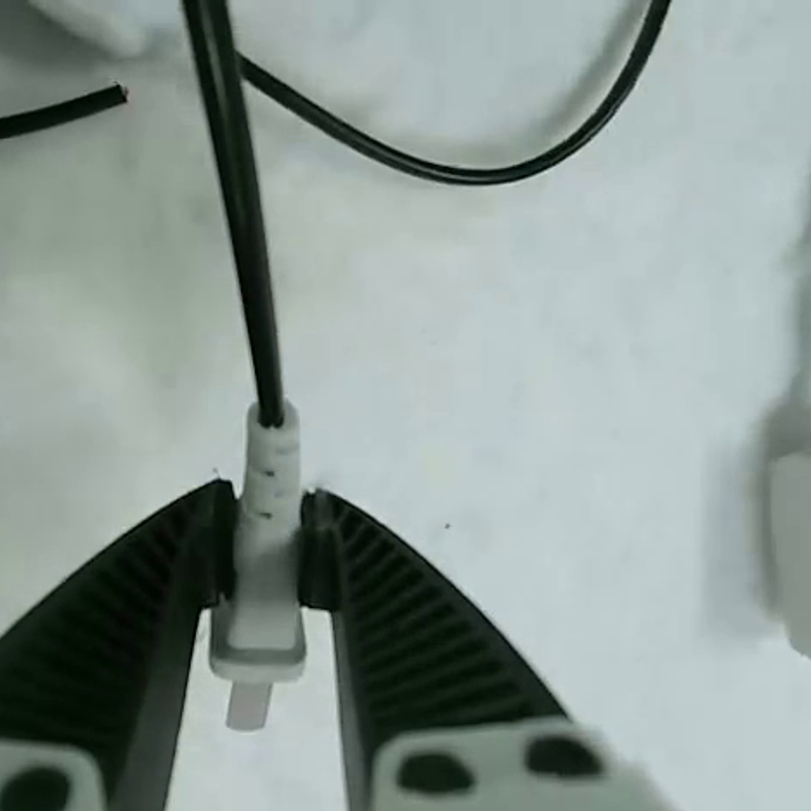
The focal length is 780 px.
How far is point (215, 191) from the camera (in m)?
0.164
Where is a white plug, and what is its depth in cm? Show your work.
Position in the image: (804, 477)
Edge pixels: (805, 449), (805, 654)
Size in pixels = 654 - 449 = 205 px
Actual size ≈ 4.9 cm
Distance = focal length × actual size / size in pixels = 780 × 4.9 / 205 = 18.6 cm
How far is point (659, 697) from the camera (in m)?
0.197
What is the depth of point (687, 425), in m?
0.184
